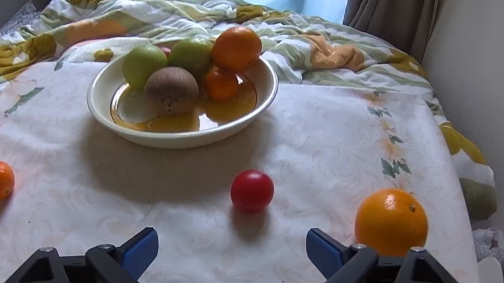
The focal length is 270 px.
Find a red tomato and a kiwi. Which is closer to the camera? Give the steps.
Red tomato: at (251, 190), depth ≈ 18.6 cm
Kiwi: at (171, 90), depth ≈ 22.9 cm
Comparison: 18.6 < 22.9
Closer: red tomato
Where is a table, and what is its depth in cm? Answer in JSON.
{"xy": [318, 134], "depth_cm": 26.0}
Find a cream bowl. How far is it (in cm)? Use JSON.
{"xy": [141, 134], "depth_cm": 19.9}
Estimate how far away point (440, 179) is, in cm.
21.8
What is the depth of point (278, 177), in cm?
22.1
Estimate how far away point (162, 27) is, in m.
0.809
